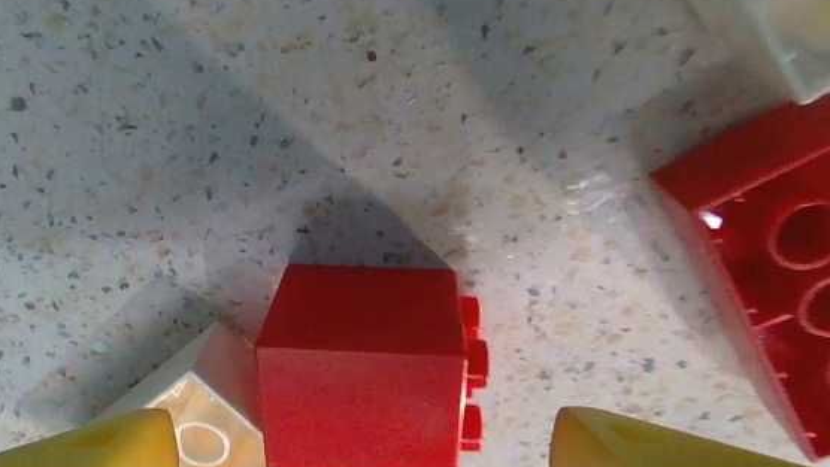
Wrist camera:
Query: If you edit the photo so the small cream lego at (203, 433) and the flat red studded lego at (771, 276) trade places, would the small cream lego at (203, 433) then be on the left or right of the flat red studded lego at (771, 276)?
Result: right
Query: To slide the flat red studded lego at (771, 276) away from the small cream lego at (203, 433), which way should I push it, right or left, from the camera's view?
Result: right
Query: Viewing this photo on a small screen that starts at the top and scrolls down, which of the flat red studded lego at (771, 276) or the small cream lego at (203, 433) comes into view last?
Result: the small cream lego
